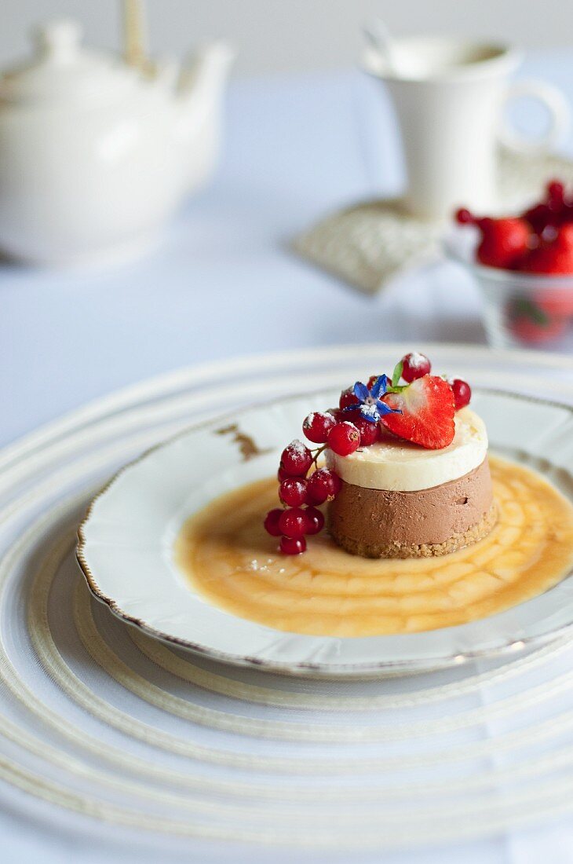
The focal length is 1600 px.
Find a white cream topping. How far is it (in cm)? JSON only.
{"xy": [414, 459], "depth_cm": 63.7}
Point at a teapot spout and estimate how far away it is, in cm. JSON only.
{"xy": [204, 107], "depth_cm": 105.6}
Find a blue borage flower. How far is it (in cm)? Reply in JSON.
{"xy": [371, 400], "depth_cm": 64.1}
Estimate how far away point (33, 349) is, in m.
0.912
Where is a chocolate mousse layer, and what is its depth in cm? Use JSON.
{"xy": [414, 518], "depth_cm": 64.2}
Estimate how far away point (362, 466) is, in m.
0.640
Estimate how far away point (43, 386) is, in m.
0.857
